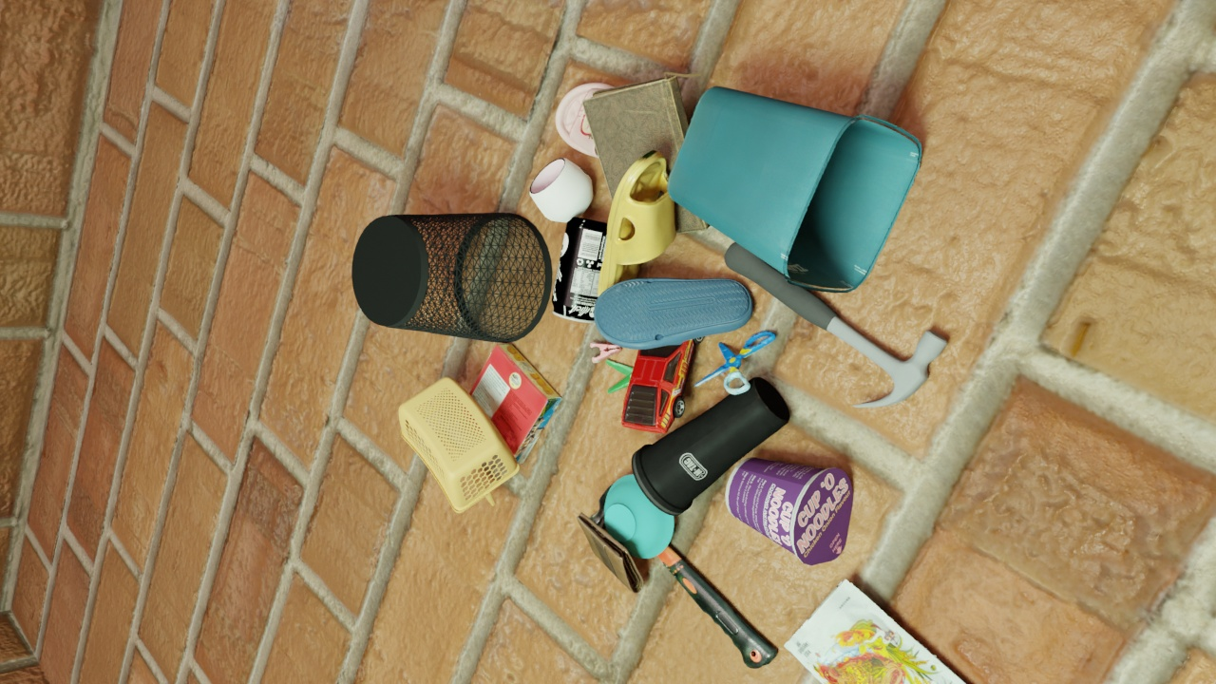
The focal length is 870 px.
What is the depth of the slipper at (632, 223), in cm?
118.7
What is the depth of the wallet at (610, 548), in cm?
124.6
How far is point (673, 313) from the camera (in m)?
1.14
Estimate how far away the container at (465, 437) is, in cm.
139.5
